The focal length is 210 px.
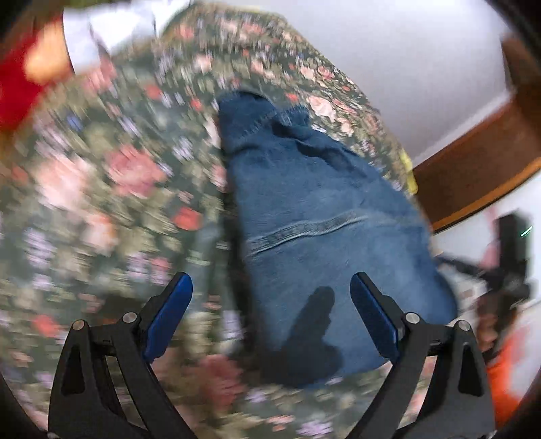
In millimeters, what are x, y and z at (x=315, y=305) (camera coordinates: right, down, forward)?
(30, 59, 129)

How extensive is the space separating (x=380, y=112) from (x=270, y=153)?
1.766m

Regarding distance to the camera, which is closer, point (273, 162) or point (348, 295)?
point (348, 295)

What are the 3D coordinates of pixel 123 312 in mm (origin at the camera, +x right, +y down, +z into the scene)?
(-119, 76, 124)

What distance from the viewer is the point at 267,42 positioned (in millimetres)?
386

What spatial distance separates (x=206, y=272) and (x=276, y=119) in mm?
190

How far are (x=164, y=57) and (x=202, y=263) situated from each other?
27.9 cm

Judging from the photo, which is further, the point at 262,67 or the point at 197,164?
the point at 262,67

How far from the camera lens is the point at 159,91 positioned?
0.653 ft

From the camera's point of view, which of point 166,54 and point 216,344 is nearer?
point 216,344

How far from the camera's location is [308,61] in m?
0.480

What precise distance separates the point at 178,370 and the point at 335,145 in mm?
295

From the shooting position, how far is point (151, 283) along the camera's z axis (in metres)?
0.155

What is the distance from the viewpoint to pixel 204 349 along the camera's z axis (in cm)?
15.5

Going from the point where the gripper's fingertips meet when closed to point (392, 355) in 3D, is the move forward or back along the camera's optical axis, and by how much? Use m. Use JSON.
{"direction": "back", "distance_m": 0.077}

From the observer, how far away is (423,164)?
180.2cm

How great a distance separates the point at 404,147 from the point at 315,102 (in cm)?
206.8

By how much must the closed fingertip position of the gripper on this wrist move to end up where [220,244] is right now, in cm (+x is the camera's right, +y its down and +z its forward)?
(-5.3, -0.6, 8.5)

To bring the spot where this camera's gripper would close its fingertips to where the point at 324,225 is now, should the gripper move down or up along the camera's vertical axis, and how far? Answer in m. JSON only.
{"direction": "up", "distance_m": 0.028}

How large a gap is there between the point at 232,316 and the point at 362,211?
161mm

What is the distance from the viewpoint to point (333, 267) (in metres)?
0.146

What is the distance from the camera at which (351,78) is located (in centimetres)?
119.4

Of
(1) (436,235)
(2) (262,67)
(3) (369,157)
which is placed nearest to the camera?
(3) (369,157)

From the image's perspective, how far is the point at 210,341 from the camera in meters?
0.161

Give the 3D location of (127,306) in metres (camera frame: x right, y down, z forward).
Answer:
(-0.117, 0.072, 0.129)

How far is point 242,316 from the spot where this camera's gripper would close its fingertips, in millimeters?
89

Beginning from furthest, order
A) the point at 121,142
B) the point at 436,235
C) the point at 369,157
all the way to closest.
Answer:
the point at 436,235 → the point at 369,157 → the point at 121,142
